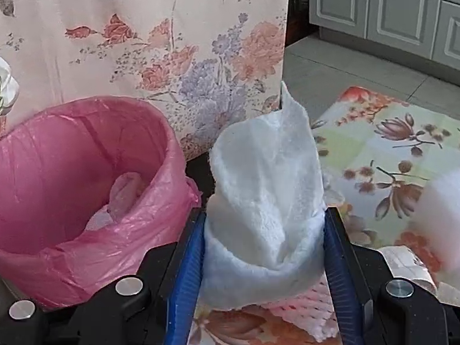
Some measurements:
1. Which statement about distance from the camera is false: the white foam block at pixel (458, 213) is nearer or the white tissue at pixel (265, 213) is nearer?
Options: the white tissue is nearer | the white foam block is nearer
the white foam block is nearer
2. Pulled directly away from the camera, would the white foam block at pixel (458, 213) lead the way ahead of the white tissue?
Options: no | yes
yes
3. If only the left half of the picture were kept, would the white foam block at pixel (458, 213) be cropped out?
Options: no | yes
yes
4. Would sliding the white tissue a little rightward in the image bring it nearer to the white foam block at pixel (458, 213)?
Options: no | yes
yes
